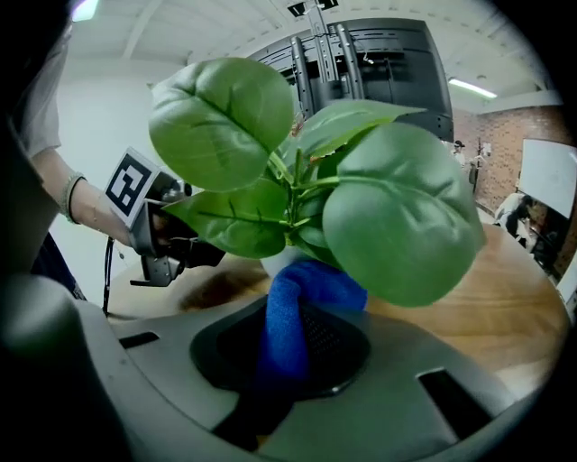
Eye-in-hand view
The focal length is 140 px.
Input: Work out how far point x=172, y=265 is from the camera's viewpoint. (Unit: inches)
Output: About 5.1 in
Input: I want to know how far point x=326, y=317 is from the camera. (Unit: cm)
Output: About 6.9 cm
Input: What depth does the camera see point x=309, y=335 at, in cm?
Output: About 7.8 cm
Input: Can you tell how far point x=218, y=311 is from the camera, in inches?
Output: About 2.7 in
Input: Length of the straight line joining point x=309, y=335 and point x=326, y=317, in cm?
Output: About 2.3 cm
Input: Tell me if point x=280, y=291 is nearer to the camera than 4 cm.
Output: No
